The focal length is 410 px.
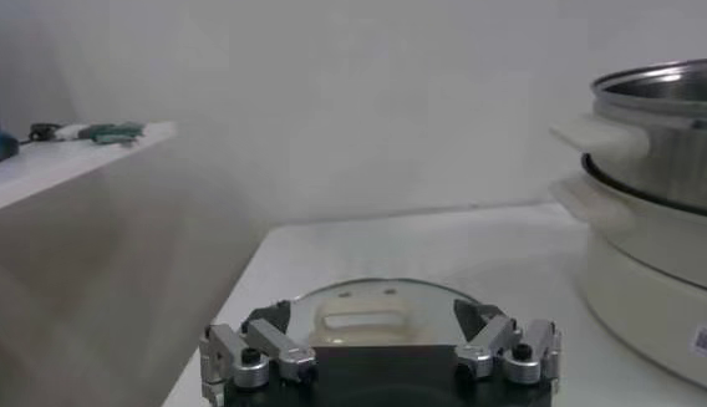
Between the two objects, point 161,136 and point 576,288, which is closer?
point 576,288

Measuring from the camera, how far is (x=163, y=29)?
2.088 ft

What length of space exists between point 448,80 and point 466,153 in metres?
0.119

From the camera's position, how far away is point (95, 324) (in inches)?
32.77

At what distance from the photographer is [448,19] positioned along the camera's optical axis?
1.955 ft

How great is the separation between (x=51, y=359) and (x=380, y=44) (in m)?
0.940

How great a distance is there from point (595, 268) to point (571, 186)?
8.4 centimetres

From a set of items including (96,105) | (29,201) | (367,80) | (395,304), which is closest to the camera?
(395,304)

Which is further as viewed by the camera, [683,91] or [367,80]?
[367,80]

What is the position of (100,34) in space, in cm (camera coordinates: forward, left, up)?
(64.7, 40.2, 26.8)

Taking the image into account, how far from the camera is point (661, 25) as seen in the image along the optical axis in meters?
0.577

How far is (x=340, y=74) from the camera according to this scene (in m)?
0.636

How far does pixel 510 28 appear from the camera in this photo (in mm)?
593

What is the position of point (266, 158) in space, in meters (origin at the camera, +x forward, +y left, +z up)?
(0.692, 0.146, 0.075)

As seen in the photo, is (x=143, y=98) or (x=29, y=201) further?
(x=29, y=201)

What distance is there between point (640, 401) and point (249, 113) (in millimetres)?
609

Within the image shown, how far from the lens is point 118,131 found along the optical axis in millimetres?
476

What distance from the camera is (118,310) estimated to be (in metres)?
0.816

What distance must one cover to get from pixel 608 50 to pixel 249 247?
65.5cm

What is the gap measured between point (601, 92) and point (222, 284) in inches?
26.87

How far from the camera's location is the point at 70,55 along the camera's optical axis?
662 mm

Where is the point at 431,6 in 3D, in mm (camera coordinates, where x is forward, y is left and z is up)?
(592, -112, 282)

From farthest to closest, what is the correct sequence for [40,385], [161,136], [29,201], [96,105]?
[40,385], [29,201], [96,105], [161,136]
